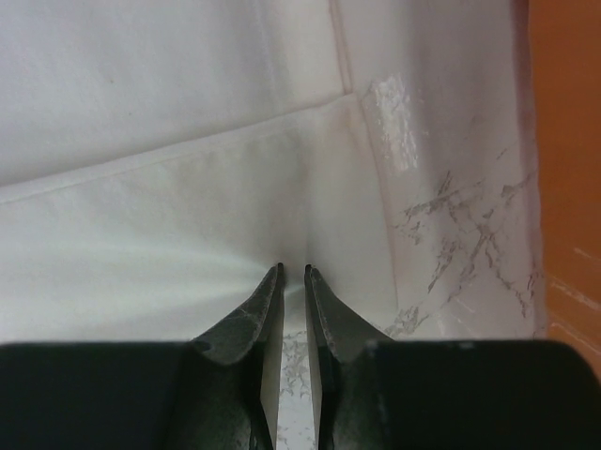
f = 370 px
Operator: camera to the point at (377, 279) distance pls
A) 9.9 cm
B) 16.1 cm
C) 6.1 cm
D) 26.1 cm
Robot: B)
Operator: Would you say the point at (580, 245) or the point at (93, 313) is farther from the camera?
A) the point at (580, 245)
B) the point at (93, 313)
Robot: B)
Operator: Find the depth of the point at (242, 246).
A) 14.9 cm
B) 30.7 cm
C) 44.0 cm
D) 21.4 cm
Robot: A)
Operator: Is the point at (150, 67) farther from the camera than the point at (467, 190), or is it the other way around?
A) the point at (150, 67)
B) the point at (467, 190)
Robot: B)
Operator: What is the depth value of the point at (284, 28)?
A) 8.1 cm
B) 5.1 cm
C) 12.8 cm
D) 20.2 cm
Robot: C)
Operator: Q: distance between the point at (377, 279) and the point at (242, 246)?
A) 6.0 cm
B) 9.2 cm
C) 13.9 cm
D) 21.1 cm
Robot: A)
